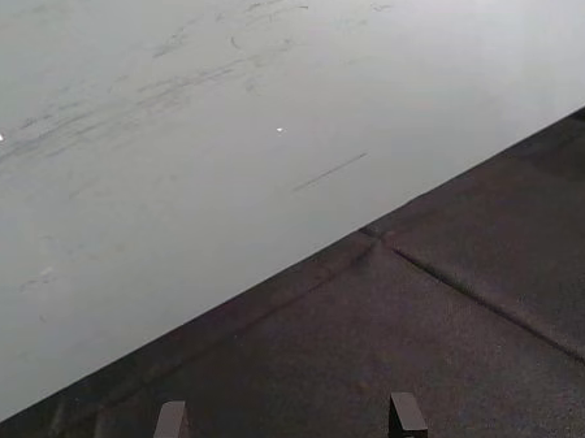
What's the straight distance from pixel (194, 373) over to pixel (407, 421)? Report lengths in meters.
Roughly 0.332 meters

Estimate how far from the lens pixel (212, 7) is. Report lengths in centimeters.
Roughly 58.7 centimeters

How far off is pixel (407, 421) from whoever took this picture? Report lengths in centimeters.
Roughly 16.3 centimeters

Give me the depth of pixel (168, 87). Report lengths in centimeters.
Roughly 59.6 centimeters

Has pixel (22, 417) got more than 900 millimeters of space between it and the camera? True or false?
False

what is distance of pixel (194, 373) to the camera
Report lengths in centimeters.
Roughly 46.1 centimeters

